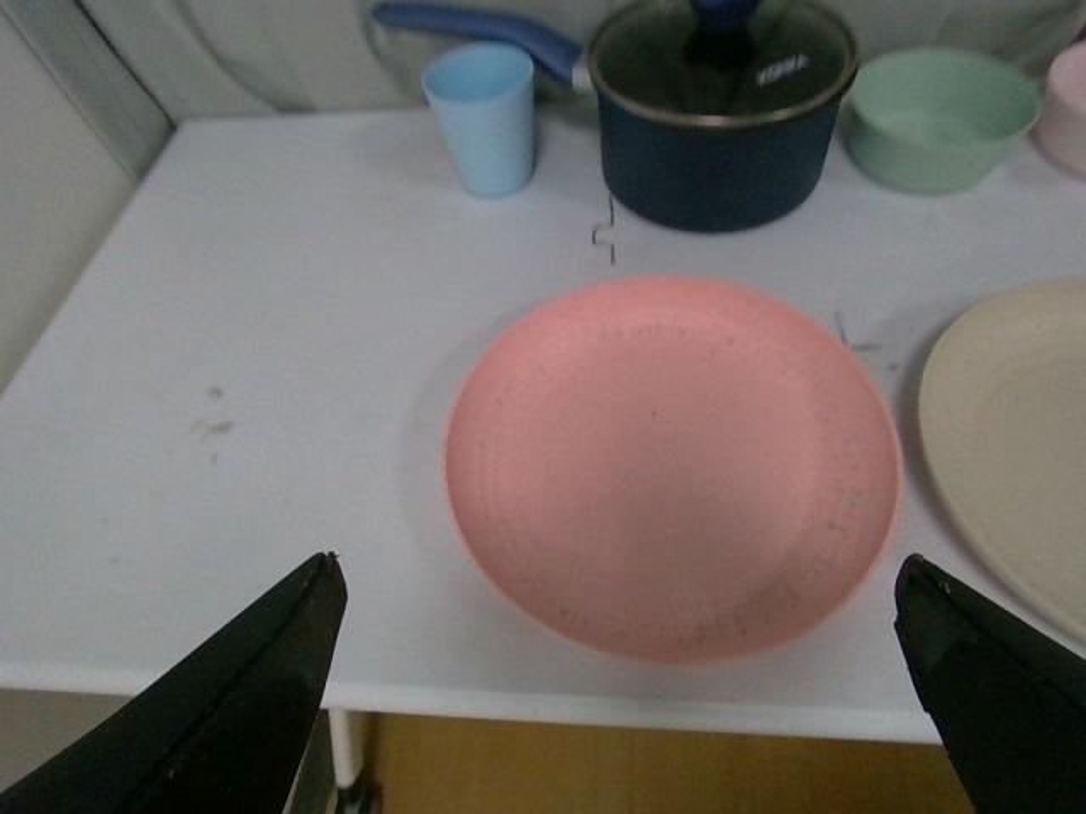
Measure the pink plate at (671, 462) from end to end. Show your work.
Actual span ≈ 22.4 cm
Endpoints: (445, 469), (900, 469)
Span in the image = 900 - 445 = 455 px
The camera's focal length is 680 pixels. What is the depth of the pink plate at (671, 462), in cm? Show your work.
Depth = focal length × actual span / span in the image = 680 × 22.4 / 455 = 33.5 cm
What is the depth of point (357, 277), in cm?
48.2
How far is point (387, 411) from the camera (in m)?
0.41
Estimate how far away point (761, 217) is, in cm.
46.3
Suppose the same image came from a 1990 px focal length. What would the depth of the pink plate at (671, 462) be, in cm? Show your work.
Depth = focal length × actual span / span in the image = 1990 × 22.4 / 455 = 98.0 cm
